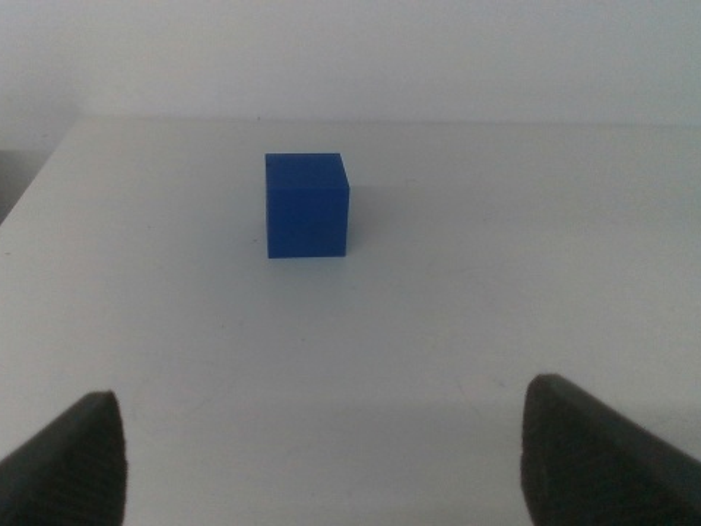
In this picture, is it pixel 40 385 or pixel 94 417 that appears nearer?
pixel 94 417

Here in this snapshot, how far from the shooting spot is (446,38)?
591 millimetres

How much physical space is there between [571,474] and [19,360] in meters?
0.319

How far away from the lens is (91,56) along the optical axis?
58.0 cm

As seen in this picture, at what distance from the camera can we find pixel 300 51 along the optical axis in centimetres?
58.9

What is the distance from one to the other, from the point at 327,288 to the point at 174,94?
30.0cm

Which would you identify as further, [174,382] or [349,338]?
[349,338]

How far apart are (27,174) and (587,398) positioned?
2.133ft

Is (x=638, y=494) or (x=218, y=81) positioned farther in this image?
(x=218, y=81)

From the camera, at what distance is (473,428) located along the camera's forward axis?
318 mm

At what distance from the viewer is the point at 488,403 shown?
0.332 meters

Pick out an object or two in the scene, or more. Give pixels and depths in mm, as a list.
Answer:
- blue cube [307, 205]: 408 mm

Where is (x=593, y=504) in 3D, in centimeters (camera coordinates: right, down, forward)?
(3.4, 3.4, 9.5)

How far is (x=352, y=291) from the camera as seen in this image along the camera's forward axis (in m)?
0.407

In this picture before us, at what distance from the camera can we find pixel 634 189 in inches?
21.00

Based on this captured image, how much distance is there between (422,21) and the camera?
58.1cm

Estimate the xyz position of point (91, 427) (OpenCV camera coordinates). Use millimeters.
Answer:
(-39, 25, 99)

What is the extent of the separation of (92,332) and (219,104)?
1.020ft
